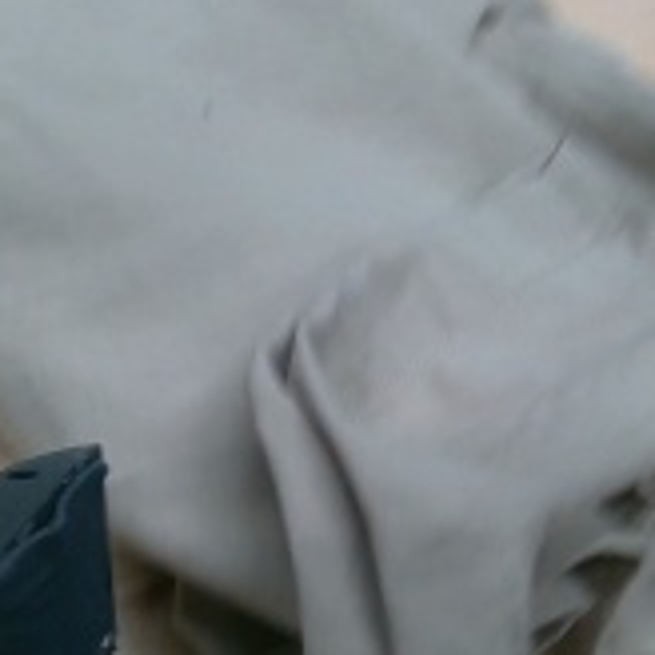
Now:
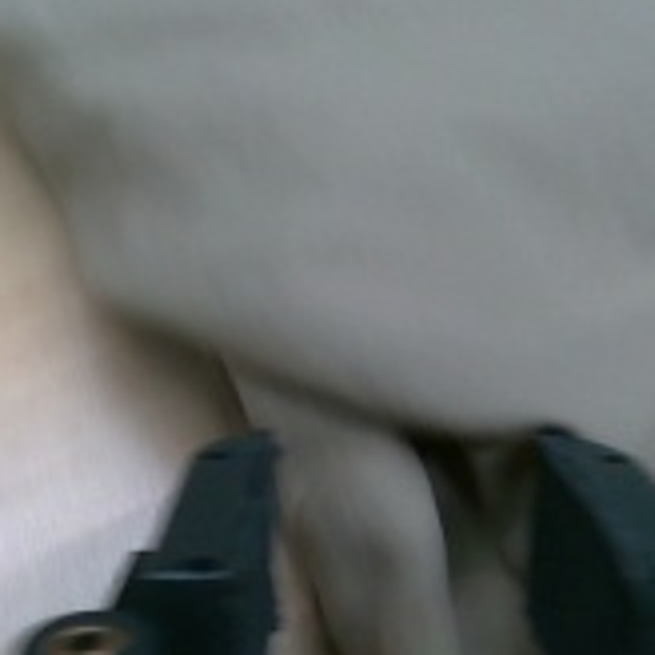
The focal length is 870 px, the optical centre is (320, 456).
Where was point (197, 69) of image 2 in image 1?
[126, 149]
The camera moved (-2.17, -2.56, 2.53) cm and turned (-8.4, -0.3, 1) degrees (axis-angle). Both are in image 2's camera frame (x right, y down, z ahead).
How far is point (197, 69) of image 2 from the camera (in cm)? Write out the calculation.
Same point in image 1: (126, 149)
Lens distortion: small
Corrected for the turn = (126, 149) rotated by (8.4, 0.3, -1) degrees = (111, 1)
Disparity in x = 111 - 197 = -86 px
Pixels from centre = 111 - 320 = -209 px
Depth = (focal length * move right - pixels from centre * move ahead) / disparity = (870 * (-2.17) - (-209) * 2.53) / (-86) = (-1887.9 - (-528.77)) / (-86) = -1359.13 / (-86) = 15.8 cm
